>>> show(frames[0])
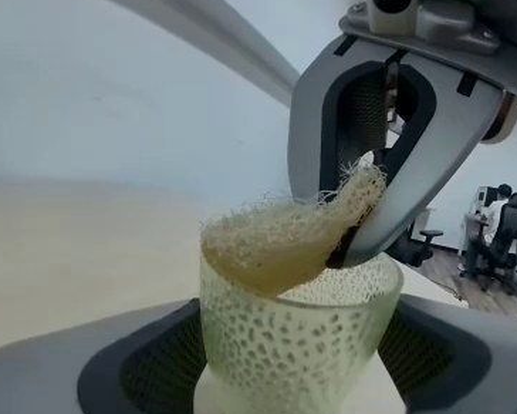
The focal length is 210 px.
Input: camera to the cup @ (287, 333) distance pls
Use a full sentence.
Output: The photo places the cup @ (287, 333) at a depth of 0.070 m.
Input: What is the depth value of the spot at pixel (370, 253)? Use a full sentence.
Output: The z-distance from the camera to the spot at pixel (370, 253) is 0.073 m.
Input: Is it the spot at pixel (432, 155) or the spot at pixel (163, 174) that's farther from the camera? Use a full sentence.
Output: Between the spot at pixel (163, 174) and the spot at pixel (432, 155), the one that lies farther from the camera is the spot at pixel (163, 174).
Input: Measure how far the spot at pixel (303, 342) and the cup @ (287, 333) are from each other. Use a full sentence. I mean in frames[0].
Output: The spot at pixel (303, 342) and the cup @ (287, 333) are 0.007 m apart.
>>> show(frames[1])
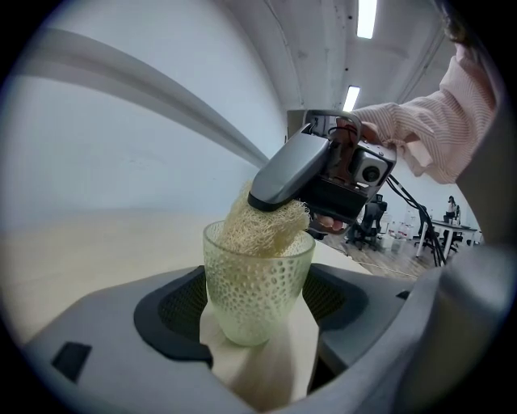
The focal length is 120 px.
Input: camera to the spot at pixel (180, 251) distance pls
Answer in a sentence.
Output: The camera's distance to the spot at pixel (180, 251) comes out to 0.214 m.
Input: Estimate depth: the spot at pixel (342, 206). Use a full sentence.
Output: In this image, the depth of the spot at pixel (342, 206) is roughly 0.105 m.
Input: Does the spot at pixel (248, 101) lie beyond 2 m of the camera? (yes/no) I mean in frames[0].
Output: no
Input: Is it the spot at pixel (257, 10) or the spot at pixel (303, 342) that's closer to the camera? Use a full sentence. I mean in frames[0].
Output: When the spot at pixel (257, 10) and the spot at pixel (303, 342) are compared by distance to the camera, the closer is the spot at pixel (303, 342).
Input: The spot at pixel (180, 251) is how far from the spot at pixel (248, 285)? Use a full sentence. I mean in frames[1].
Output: The estimated distance from the spot at pixel (180, 251) to the spot at pixel (248, 285) is 0.207 m.
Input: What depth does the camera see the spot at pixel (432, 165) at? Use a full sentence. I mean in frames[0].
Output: The z-distance from the camera to the spot at pixel (432, 165) is 0.068 m.
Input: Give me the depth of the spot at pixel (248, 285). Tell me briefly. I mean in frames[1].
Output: The depth of the spot at pixel (248, 285) is 0.073 m.
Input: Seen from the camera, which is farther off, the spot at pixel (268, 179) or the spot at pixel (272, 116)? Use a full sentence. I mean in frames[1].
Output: Given the spot at pixel (268, 179) and the spot at pixel (272, 116), the farther one from the lens is the spot at pixel (272, 116).
